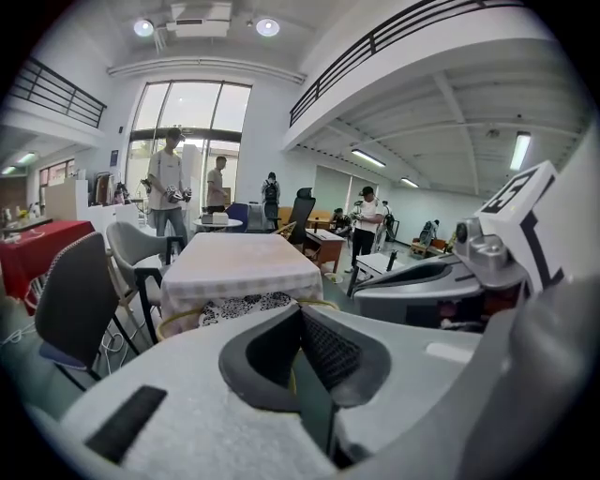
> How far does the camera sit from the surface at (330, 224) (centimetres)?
421
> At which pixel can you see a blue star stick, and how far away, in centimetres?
no blue star stick in this image
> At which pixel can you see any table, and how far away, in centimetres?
(239, 264), 57 centimeters
